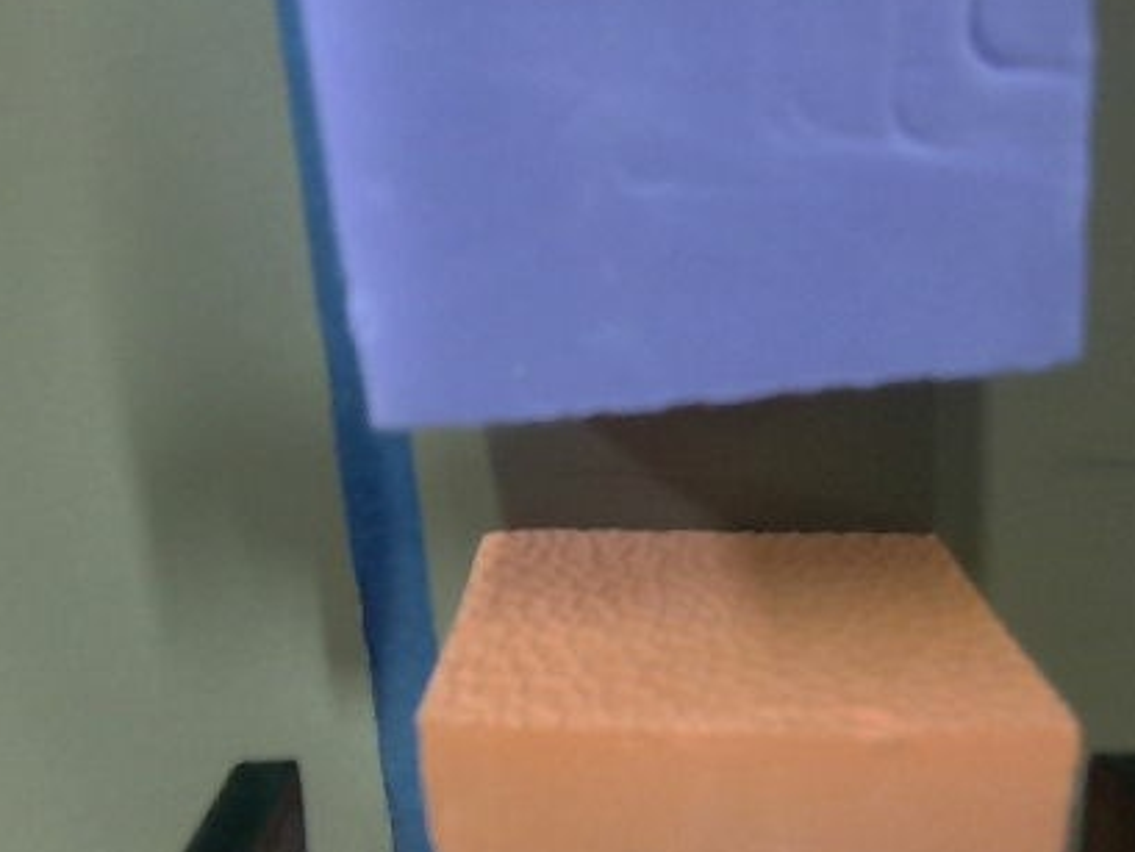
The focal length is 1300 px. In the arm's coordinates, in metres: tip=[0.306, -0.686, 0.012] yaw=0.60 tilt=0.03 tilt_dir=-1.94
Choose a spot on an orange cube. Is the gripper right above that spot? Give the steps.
Orange cube: pixel (745, 836)
Spot straight below the gripper: (693, 782)
Offset right in the picture: about 0.004 m
Offset up in the picture: about 0.013 m, ignoring height (the point only appears below the landing spot because of the viewpoint)
Picture right, in the arm's axes = (cos(yaw), sin(yaw)) = (cos(0.60), sin(0.60)) = (0.825, 0.565)
Picture up, in the arm's axes = (-sin(yaw), cos(yaw)) = (-0.565, 0.825)
Move = offset right * picture right + offset up * picture up = 0.004 * (0.825, 0.565) + 0.013 * (-0.565, 0.825) = (-0.004, 0.013) m
Target = tip + move = (0.306, -0.686) + (-0.004, 0.013) = (0.302, -0.673) m
Length of the move = sqrt((-0.004)^2 + 0.013^2) = 0.014 m
Lined up (within 0.02 m)? 0.014 < 0.02, so yes
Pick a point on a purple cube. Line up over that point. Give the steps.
Purple cube: pixel (689, 115)
Spot straight below the gripper: (693, 782)
Offset right in the picture: about -0.001 m
Offset up in the picture: about 0.077 m
Picture right, in the arm's axes = (cos(yaw), sin(yaw)) = (cos(0.60), sin(0.60)) = (0.825, 0.565)
Picture up, in the arm's axes = (-sin(yaw), cos(yaw)) = (-0.565, 0.825)
Move = offset right * picture right + offset up * picture up = -0.001 * (0.825, 0.565) + 0.077 * (-0.565, 0.825) = (-0.044, 0.063) m
Target = tip + move = (0.306, -0.686) + (-0.044, 0.063) = (0.262, -0.623) m
Length of the move = sqrt((-0.044)^2 + 0.063^2) = 0.077 m
Lined up to begin with (within 0.02 m)? 0.077 >= 0.02, so no
